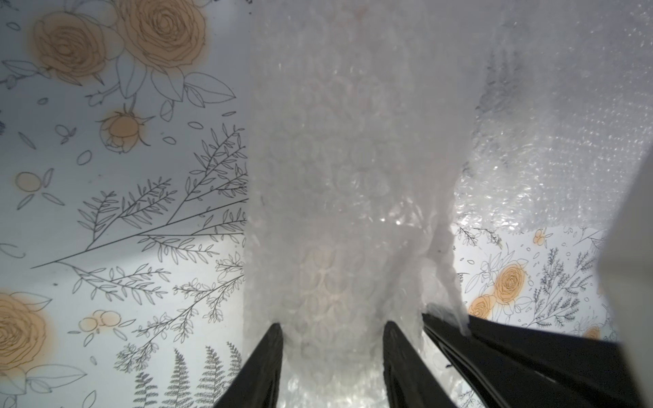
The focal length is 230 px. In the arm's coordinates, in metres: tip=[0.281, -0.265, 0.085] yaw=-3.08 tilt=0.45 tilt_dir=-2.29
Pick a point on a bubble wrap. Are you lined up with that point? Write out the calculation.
Bubble wrap: at (563, 133)
Spot straight below the gripper: (298, 265)
Error right in the image ≈ 0.248 m
Error up in the image ≈ 0.089 m
Image right, in the arm's axes = (cos(yaw), sin(yaw)) = (cos(-3.08), sin(-3.08)) = (-0.998, -0.062)
Image up, in the arm's axes = (-sin(yaw), cos(yaw)) = (0.062, -0.998)
Move = error right × image right + error up × image up = 0.248 × (-0.998, -0.062) + 0.089 × (0.062, -0.998) = (-0.242, -0.104) m
New position = tip + move = (0.281, -0.265) + (-0.242, -0.104) = (0.039, -0.369) m
Length of the move = √((-0.242)² + (-0.104)²) = 0.263 m
Lined up (within 0.02 m)? 0.263 ≥ 0.02, so no
